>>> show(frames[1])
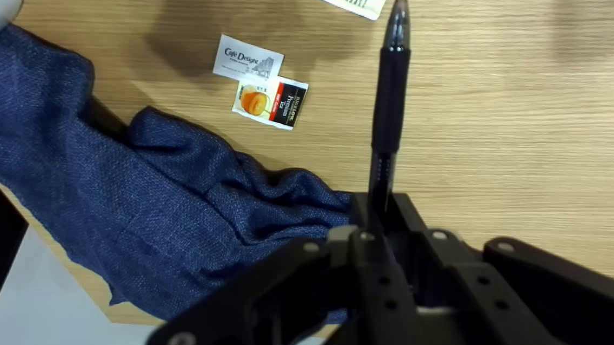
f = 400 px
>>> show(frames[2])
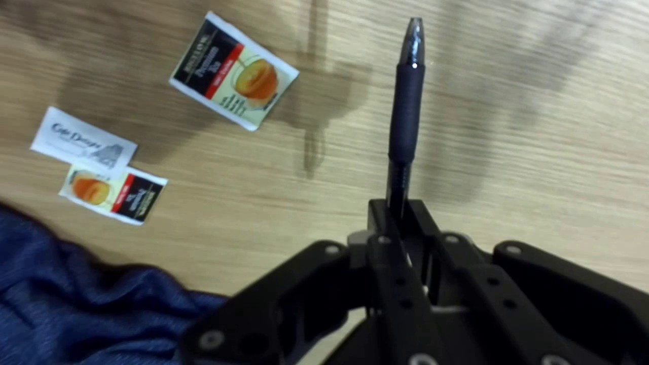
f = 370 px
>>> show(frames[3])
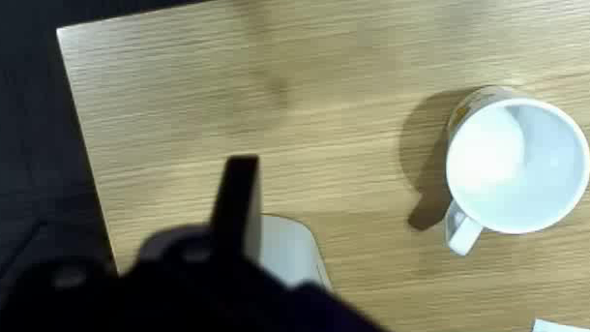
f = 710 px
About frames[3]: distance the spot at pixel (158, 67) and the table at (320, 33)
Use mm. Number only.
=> 134
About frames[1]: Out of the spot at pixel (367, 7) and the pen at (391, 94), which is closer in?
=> pen at (391, 94)
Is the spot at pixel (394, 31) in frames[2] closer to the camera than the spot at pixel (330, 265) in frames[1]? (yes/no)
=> no
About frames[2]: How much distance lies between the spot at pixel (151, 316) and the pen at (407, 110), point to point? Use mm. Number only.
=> 313
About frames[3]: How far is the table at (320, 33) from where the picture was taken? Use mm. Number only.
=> 546
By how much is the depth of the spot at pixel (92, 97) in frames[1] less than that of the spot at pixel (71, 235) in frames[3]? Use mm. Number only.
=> 1036
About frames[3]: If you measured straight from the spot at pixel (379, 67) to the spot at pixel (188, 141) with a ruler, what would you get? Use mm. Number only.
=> 168
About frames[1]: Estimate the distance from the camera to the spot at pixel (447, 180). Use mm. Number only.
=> 446
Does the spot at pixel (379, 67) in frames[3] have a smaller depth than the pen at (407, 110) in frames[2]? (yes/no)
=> no
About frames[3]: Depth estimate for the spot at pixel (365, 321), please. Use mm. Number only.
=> 94
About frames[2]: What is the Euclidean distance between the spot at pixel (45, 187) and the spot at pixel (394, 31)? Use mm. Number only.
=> 284
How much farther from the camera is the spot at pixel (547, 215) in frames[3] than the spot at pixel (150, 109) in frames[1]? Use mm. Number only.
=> 82
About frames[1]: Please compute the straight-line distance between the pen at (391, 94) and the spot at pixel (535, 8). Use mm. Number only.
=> 246
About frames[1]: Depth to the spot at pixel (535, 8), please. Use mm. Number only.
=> 313
